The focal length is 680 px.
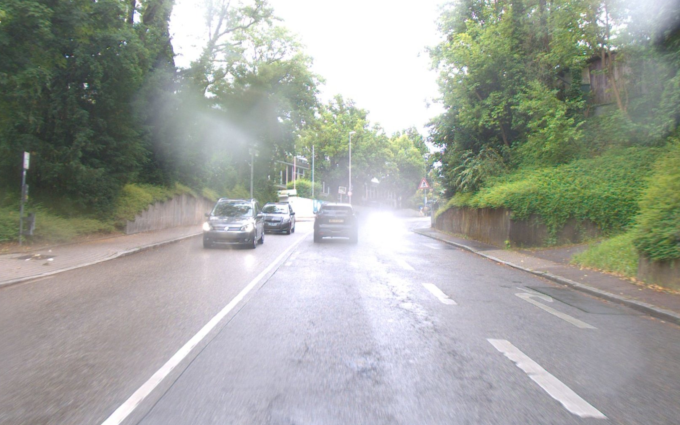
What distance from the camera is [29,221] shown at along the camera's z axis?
1970cm

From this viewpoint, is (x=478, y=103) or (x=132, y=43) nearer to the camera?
(x=132, y=43)

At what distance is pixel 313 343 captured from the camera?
24.1ft

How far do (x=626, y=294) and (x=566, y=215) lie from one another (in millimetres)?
11972

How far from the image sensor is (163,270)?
591 inches

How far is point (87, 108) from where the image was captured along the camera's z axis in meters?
25.3

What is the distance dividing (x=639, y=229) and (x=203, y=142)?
102 feet

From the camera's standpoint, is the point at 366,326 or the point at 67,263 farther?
the point at 67,263

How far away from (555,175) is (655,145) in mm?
3487

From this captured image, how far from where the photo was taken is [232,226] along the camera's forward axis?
23202 millimetres

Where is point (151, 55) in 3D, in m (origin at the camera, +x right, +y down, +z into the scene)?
(-8.28, -6.57, 29.78)

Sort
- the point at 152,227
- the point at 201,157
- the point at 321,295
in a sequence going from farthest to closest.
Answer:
1. the point at 201,157
2. the point at 152,227
3. the point at 321,295

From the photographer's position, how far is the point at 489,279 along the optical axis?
572 inches

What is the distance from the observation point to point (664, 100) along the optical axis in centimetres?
1243

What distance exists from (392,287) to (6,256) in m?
9.95

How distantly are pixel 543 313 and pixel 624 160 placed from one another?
51.7ft

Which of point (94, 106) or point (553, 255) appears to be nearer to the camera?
point (553, 255)

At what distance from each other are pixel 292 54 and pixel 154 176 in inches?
964

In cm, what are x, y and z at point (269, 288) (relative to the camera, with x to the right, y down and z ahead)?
(-125, 128, 1208)

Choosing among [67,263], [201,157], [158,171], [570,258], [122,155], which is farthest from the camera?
[201,157]

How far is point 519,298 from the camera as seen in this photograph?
11522 millimetres

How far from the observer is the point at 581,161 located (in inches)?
979

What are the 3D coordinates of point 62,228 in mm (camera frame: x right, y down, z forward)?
(-8467, 468, 20831)
